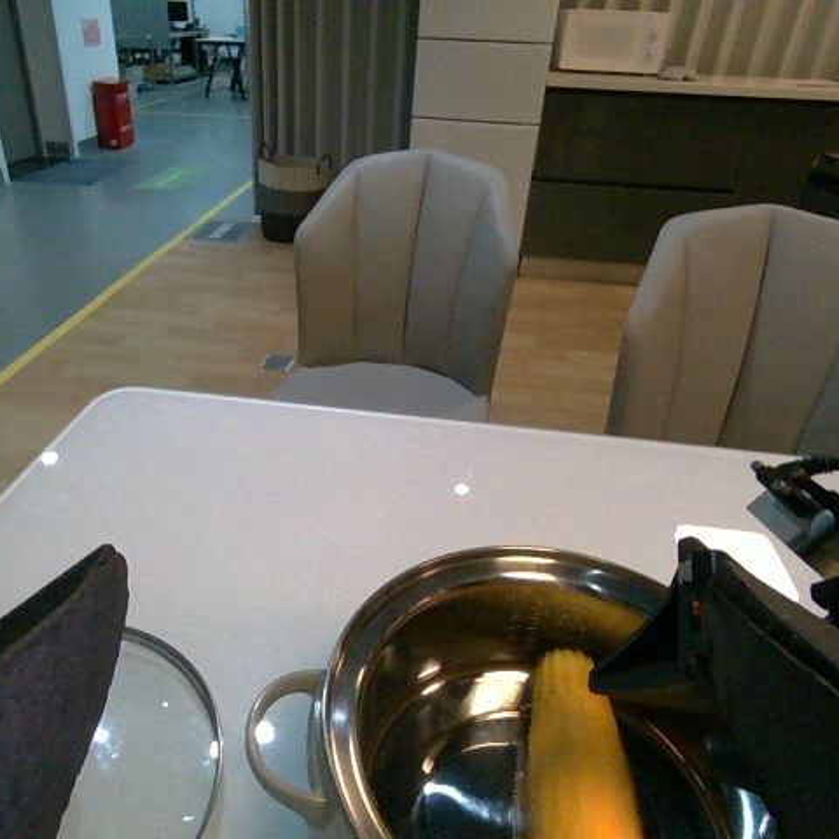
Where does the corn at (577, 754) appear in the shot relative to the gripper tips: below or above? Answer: below
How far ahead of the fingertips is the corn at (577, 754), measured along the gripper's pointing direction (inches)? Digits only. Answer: 5.9
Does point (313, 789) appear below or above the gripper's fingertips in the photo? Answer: below
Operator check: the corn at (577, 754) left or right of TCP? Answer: right
